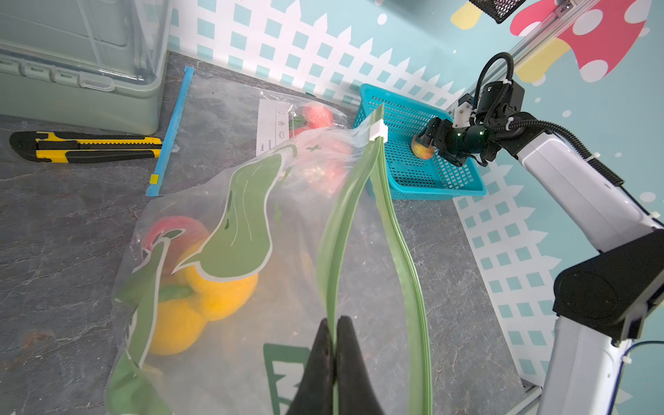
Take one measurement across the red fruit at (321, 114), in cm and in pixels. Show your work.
Physical size ~ 5.8 cm
Edges: (303, 116), (331, 113)
Size in the image = sqrt((331 - 303)**2 + (116 - 113)**2) = 28 px
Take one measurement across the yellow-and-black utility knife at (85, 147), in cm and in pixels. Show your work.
Physical size ~ 3.9 cm
Edges: (85, 162), (86, 133)
Size in the image = sqrt((86 - 85)**2 + (162 - 133)**2) = 29 px
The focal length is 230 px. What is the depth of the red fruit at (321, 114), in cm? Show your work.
Depth = focal length * physical size / size in the image = 230 * 5.8 / 28 = 47.6 cm
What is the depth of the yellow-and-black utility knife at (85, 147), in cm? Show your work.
Depth = focal length * physical size / size in the image = 230 * 3.9 / 29 = 30.9 cm
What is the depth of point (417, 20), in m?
0.523
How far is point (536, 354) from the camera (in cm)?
56.6
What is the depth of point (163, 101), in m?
0.393
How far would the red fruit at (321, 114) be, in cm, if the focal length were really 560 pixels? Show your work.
Depth = focal length * physical size / size in the image = 560 * 5.8 / 28 = 116.0 cm
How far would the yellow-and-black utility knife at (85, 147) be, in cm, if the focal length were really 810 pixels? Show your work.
Depth = focal length * physical size / size in the image = 810 * 3.9 / 29 = 108.9 cm
